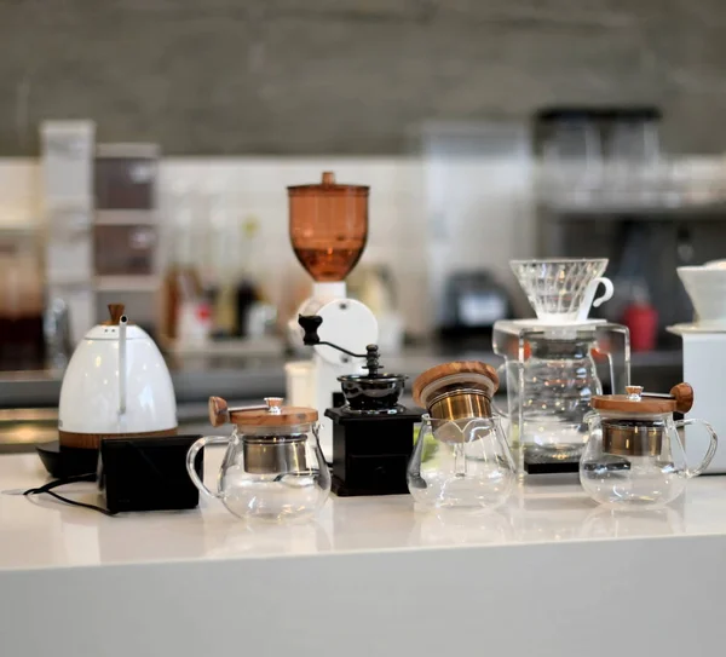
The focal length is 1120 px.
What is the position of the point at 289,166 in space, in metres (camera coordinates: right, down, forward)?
(-0.30, -0.66, 4.55)

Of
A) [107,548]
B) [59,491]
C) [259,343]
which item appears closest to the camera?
[107,548]

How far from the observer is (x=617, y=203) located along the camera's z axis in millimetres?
4480

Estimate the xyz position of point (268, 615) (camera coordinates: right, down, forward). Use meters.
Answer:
(-0.10, 0.29, 1.12)

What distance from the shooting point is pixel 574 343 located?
1582 mm

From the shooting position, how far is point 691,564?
3.90ft

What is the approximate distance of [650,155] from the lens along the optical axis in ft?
15.3

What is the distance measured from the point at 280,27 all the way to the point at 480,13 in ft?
2.78

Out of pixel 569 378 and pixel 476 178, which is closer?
pixel 569 378

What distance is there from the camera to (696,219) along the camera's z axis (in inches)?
187

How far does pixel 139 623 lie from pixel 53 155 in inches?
134

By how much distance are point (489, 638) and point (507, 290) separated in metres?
3.61

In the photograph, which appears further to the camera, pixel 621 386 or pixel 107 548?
pixel 621 386

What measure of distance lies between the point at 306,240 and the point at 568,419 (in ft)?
1.61

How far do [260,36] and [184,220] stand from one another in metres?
0.80

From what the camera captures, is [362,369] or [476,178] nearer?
[362,369]

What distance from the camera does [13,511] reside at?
1369 millimetres

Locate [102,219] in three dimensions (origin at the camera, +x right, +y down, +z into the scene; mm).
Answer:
(-987, -412, 4246)

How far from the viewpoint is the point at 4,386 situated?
3.54m

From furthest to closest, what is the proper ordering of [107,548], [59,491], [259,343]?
[259,343]
[59,491]
[107,548]

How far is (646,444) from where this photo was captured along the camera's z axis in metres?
1.30

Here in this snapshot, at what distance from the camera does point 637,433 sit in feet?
4.27

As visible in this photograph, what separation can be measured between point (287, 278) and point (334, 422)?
3.13m
